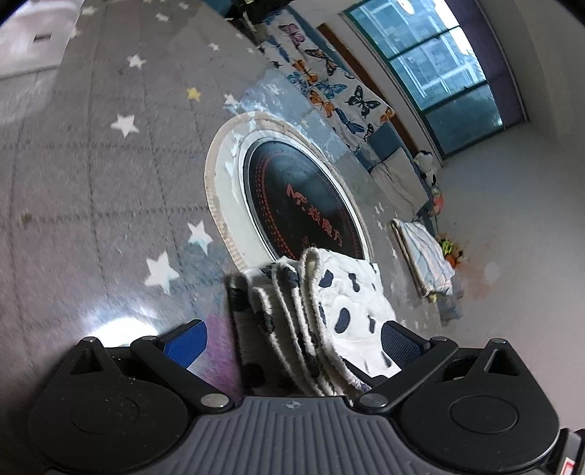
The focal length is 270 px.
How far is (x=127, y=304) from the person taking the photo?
12.9cm

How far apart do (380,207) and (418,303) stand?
0.242 meters

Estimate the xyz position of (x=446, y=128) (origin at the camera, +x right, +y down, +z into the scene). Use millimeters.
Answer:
(1738, -1463, 2542)

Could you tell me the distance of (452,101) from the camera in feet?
7.510

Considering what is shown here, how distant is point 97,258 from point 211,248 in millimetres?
85

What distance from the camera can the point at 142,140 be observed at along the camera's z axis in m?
0.172

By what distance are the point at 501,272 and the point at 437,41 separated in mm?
2314

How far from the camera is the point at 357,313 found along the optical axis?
0.777 ft

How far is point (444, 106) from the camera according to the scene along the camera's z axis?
2.359 meters

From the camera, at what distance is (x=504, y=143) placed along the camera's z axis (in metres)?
2.250

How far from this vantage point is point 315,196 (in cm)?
37.0

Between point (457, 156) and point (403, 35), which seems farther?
point (457, 156)

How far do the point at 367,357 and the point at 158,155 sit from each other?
253 millimetres

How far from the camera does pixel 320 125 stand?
512 millimetres

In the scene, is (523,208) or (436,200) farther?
(436,200)

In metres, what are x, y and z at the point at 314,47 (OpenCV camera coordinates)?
(0.130, -1.397, 1.438)

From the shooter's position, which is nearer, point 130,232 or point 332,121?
point 130,232

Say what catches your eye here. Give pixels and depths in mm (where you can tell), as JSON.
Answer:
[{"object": "cloth", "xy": [347, 292], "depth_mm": 232}, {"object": "window", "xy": [438, 65]}, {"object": "table", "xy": [91, 182], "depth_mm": 131}]
